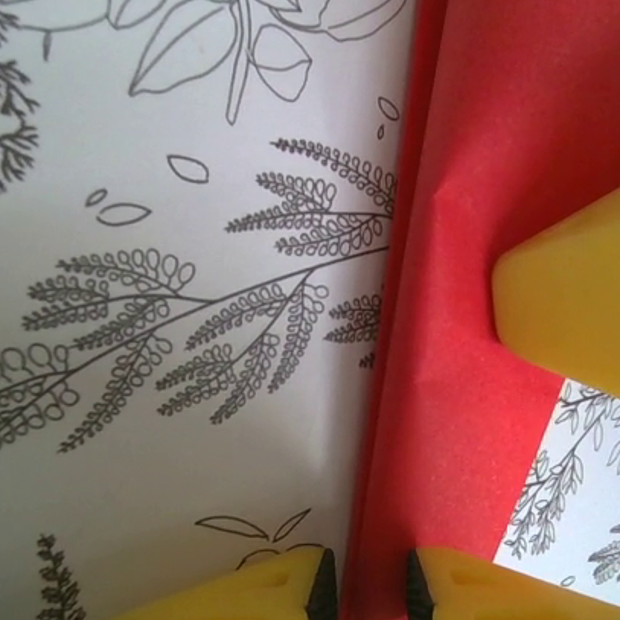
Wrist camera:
[request] Work out how much the end effector should move sideways and vertically to point at the red paper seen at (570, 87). Give it in meters. Roughly is fine. Just the number. Count right and down as positive.
[reply] 0.03, -0.07
[request] After going 0.06 metres forward, am I still short of the red paper?
[reply] no
